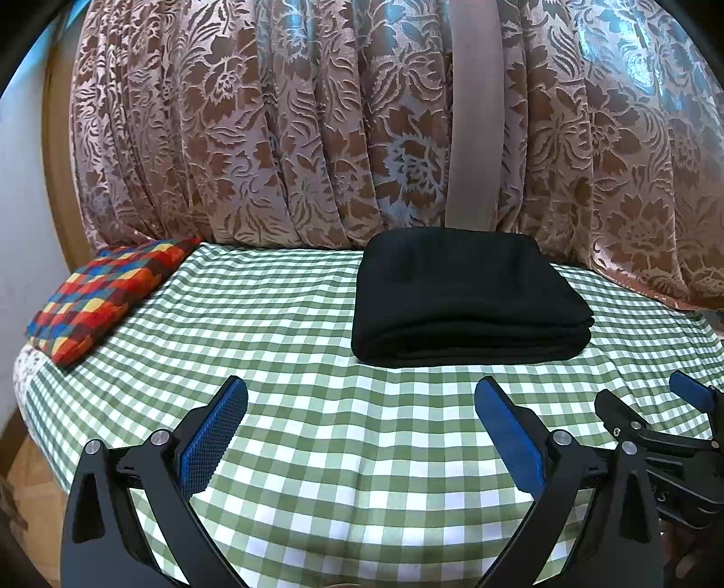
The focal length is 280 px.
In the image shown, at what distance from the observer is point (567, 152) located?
0.311 m

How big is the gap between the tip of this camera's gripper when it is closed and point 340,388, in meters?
0.136

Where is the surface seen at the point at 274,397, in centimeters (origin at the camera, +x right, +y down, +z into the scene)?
(-8.5, 9.2, 25.0)

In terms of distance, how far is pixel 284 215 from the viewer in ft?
1.646

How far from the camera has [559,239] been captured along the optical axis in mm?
446

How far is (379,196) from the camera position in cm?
44.8

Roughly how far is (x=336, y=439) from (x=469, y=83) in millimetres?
480

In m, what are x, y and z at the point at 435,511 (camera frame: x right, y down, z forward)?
(0.052, 0.148, 0.152)

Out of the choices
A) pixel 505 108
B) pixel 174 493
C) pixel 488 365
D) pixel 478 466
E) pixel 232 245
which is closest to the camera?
pixel 174 493

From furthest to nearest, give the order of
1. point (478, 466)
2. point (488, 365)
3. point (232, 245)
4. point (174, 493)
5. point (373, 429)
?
1. point (232, 245)
2. point (488, 365)
3. point (373, 429)
4. point (478, 466)
5. point (174, 493)

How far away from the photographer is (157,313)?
1.260 ft

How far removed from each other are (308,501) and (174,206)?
66.4 centimetres

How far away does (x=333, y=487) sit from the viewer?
0.173m

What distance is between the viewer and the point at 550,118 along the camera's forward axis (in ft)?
0.982

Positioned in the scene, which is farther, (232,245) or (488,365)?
(232,245)

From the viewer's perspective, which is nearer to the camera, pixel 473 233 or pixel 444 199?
pixel 473 233

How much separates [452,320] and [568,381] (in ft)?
0.530

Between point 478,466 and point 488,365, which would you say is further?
point 488,365

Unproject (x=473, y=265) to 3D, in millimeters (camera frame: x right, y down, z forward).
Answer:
(139, -46, 331)

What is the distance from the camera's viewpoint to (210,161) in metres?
0.426

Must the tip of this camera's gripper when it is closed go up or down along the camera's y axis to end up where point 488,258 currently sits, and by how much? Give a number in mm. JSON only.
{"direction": "up", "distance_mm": 93}

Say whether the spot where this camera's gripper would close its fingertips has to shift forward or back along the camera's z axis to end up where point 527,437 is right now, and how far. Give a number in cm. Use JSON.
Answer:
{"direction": "back", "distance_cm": 6.4}

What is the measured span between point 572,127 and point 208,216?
0.720 metres

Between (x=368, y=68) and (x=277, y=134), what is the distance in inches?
7.52

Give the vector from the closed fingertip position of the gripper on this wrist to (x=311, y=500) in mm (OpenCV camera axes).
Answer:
(-37, 108, 33)

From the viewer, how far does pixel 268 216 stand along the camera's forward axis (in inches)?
19.88

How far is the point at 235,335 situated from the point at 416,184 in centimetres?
36.5
